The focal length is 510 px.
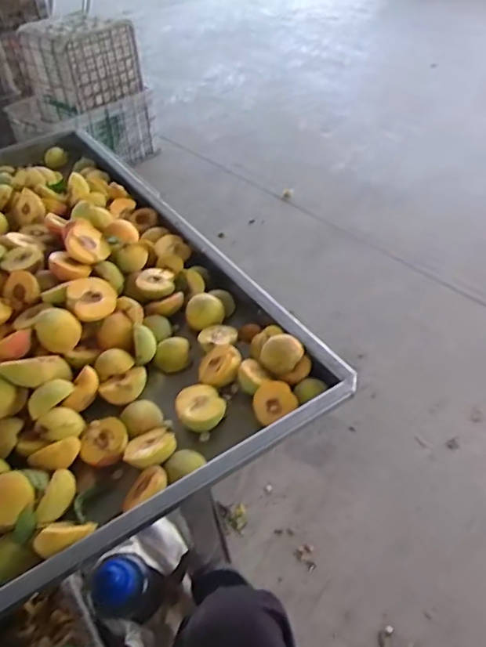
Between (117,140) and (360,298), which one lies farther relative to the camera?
(117,140)

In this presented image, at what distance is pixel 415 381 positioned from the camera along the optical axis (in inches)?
48.63

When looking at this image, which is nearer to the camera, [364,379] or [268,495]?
[268,495]

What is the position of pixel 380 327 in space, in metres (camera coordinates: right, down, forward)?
(0.372, 0.012, 1.375)

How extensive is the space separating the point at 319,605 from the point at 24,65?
2.405 meters

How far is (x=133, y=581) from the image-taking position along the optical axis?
29.65 inches

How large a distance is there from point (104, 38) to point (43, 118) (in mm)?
417

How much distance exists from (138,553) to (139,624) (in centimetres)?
10.8

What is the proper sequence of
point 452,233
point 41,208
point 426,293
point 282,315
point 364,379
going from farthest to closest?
point 452,233, point 426,293, point 364,379, point 41,208, point 282,315

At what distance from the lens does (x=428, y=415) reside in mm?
1156

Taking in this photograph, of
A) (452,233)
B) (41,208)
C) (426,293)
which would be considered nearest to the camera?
(41,208)

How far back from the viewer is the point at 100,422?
66.6cm

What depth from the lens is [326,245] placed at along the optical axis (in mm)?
1671

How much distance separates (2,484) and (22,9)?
248.3 cm

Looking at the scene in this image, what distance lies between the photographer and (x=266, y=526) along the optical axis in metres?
1.002

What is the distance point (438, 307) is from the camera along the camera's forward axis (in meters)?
1.395

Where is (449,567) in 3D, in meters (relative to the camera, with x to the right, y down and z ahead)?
(0.362, 0.428, 0.892)

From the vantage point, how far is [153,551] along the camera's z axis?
871mm

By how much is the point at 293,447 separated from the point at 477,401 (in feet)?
1.460

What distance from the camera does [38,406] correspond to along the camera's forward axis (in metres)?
0.657

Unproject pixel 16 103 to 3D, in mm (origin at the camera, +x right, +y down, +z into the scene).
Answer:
(-935, -909, 2096)

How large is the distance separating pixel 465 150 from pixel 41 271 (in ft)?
6.915
